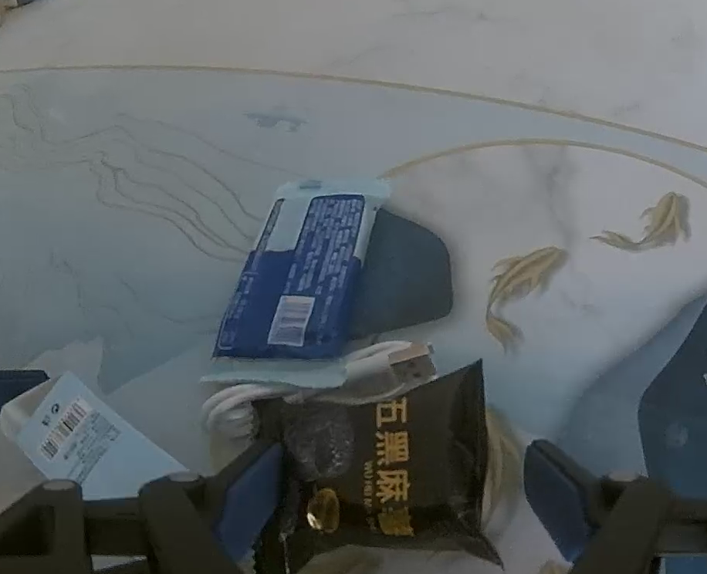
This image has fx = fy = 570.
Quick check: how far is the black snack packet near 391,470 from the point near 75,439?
approx. 99 millimetres
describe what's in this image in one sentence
A gripper's two jaws are around a black packet with gold Chinese lettering on a marble-patterned surface with gold fish, next to a blue packet, a coiled white USB cable and a light blue tag or box with a barcode.
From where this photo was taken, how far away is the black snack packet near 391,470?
approx. 122 millimetres
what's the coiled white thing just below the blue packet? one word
cable
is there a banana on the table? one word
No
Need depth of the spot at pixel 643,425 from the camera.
approx. 165 millimetres
